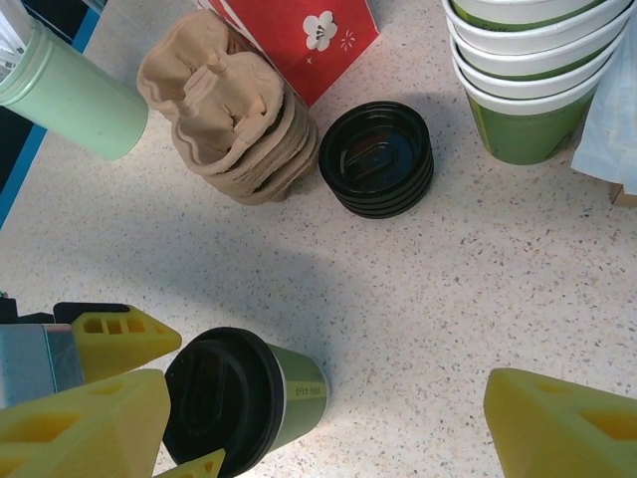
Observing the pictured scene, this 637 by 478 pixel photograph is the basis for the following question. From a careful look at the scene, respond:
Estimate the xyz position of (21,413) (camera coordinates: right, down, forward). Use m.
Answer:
(-0.053, 0.030, 0.069)

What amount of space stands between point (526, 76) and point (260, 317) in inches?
11.26

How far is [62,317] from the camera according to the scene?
0.656 ft

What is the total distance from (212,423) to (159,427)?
14.9cm

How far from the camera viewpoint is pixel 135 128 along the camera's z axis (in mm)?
536

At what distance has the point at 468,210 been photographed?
0.320 m

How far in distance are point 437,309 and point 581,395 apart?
238 millimetres

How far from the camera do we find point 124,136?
52.9 centimetres

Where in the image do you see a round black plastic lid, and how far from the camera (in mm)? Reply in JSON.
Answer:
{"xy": [244, 398], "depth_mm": 218}

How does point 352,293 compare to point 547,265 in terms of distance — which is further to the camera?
point 352,293

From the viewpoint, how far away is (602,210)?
0.278 m

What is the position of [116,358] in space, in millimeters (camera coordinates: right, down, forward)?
(-116, 65, 220)

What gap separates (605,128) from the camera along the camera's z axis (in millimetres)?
224

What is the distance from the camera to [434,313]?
0.307 m

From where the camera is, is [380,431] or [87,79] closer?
[380,431]

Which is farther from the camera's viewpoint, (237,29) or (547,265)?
(237,29)

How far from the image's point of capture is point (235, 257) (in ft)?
1.339

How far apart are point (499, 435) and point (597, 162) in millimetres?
202
